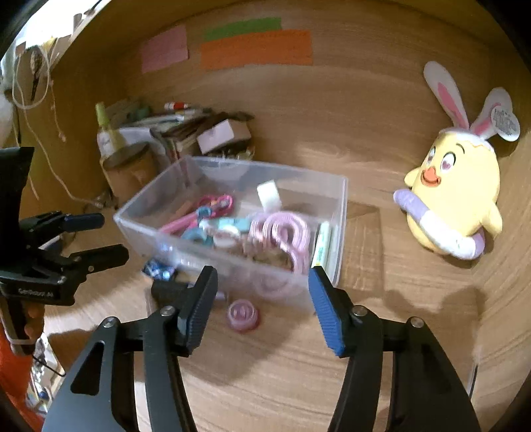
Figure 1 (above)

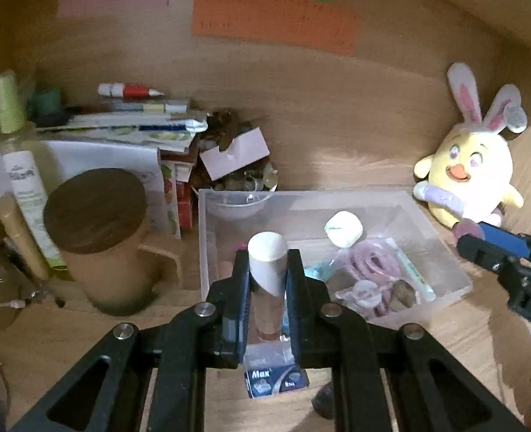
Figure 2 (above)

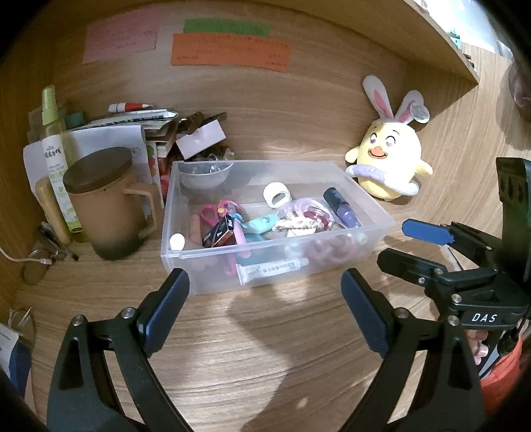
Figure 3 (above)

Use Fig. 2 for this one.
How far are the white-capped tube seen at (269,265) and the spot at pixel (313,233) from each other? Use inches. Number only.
8.8

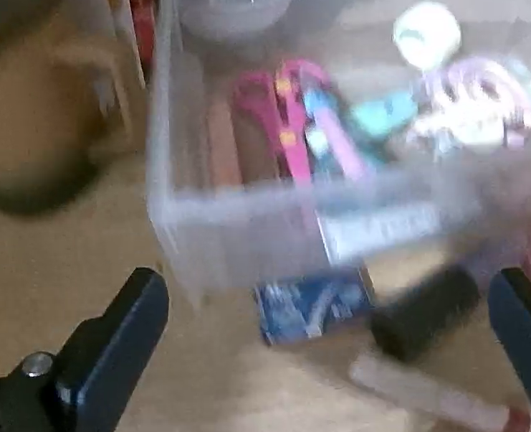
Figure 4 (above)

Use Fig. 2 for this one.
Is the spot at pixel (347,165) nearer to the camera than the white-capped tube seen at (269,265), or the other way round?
white-capped tube seen at (269,265)

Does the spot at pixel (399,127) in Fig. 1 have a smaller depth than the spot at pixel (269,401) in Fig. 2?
No.

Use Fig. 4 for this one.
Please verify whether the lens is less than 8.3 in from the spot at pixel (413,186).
Yes.

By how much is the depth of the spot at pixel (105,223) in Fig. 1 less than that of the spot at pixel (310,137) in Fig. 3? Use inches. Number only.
3.4

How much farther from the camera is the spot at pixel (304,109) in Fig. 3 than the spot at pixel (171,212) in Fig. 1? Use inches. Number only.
2.3

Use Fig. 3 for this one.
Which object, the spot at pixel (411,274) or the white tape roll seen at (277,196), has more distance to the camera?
white tape roll seen at (277,196)

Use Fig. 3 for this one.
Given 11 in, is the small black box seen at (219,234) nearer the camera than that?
Yes.

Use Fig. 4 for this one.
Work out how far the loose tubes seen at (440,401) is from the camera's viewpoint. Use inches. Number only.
6.1

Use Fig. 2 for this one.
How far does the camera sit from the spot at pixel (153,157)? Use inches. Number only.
7.5

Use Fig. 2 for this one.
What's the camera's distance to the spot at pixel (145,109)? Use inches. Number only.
9.8

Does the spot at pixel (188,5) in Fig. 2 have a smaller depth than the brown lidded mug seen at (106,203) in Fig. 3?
No.

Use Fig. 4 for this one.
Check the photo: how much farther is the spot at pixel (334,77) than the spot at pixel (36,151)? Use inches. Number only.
3.7

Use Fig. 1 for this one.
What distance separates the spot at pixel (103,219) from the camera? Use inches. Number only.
7.6

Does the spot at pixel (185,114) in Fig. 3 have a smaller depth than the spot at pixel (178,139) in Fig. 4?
No.

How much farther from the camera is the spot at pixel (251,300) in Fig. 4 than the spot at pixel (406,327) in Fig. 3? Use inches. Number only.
5.6

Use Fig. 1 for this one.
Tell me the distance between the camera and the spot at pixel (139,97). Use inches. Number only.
15.0

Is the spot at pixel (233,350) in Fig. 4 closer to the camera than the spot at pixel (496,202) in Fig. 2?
Yes.

